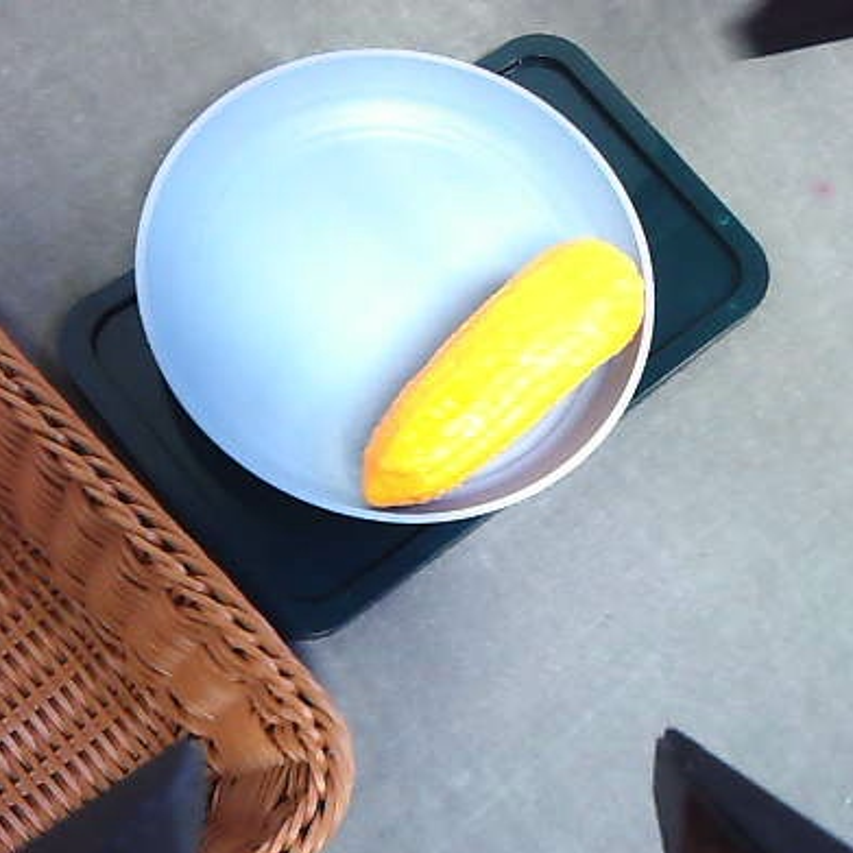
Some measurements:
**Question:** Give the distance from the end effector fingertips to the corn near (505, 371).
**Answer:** ~9.8 inches

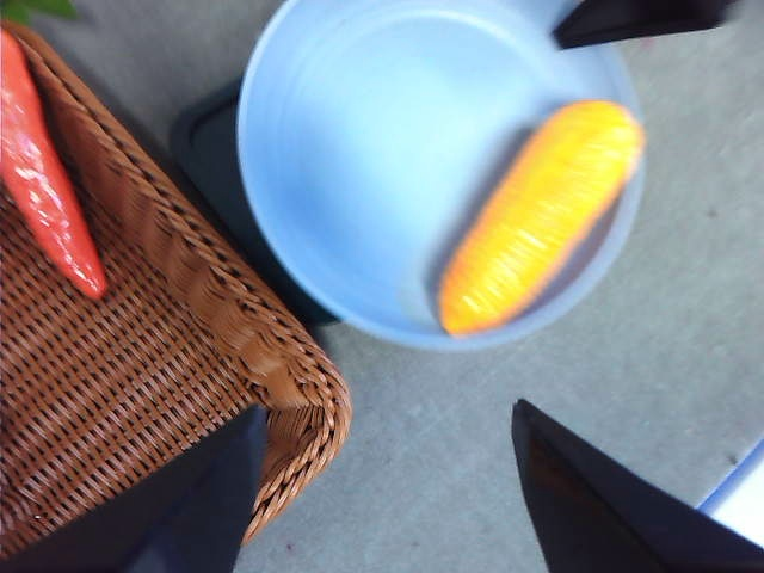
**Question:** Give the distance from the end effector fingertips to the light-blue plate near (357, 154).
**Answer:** ~8.5 inches

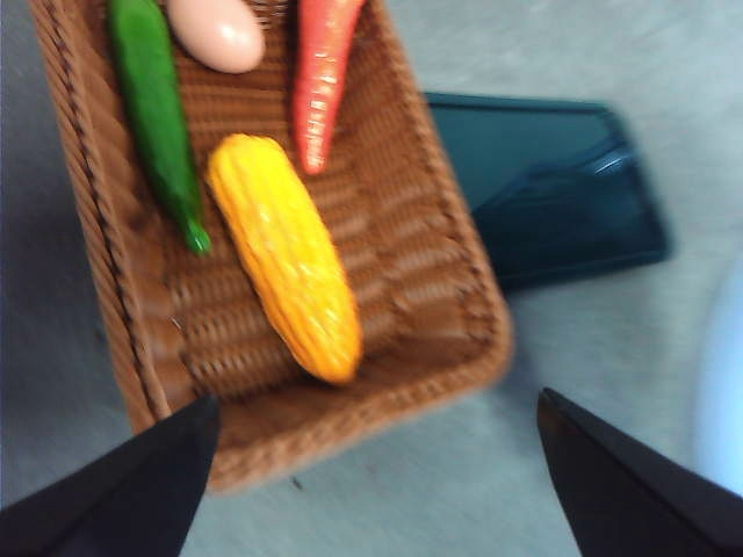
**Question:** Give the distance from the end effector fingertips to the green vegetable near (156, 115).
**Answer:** ~9.0 inches

